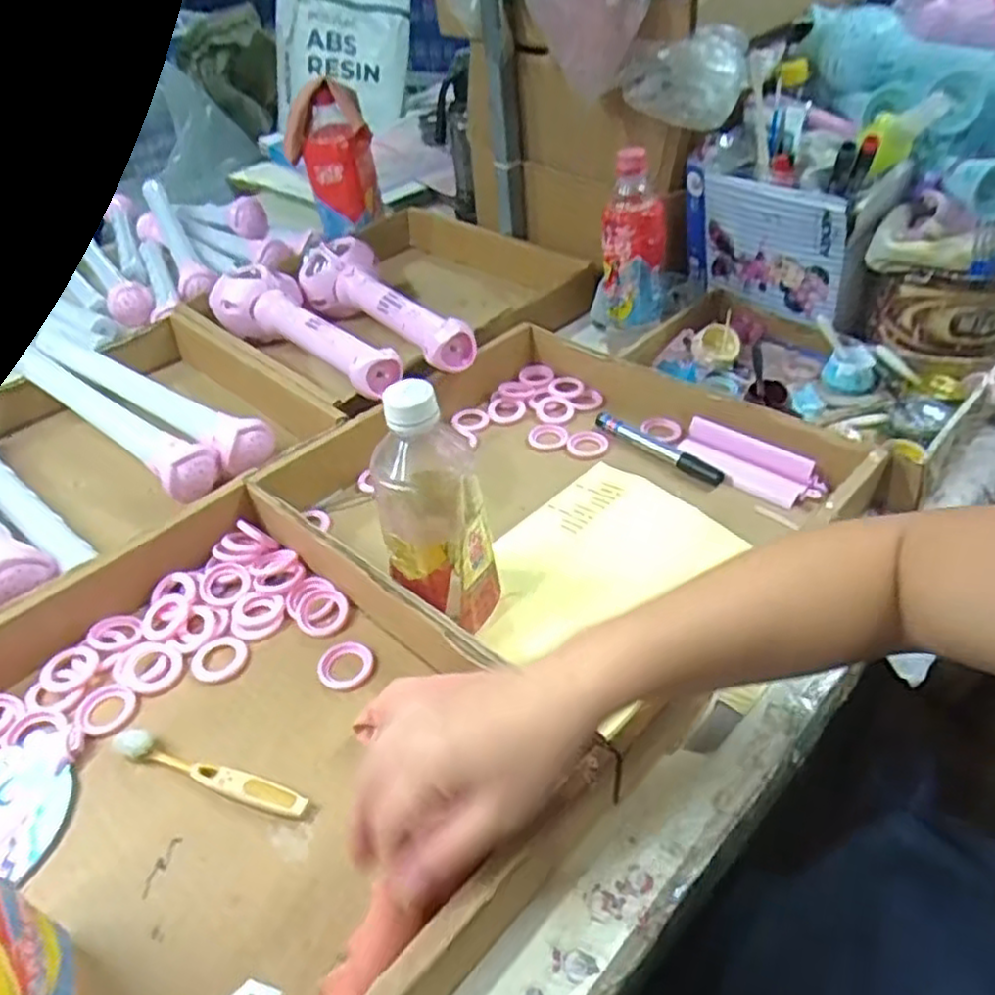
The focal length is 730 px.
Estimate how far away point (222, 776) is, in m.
0.436
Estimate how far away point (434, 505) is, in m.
0.443
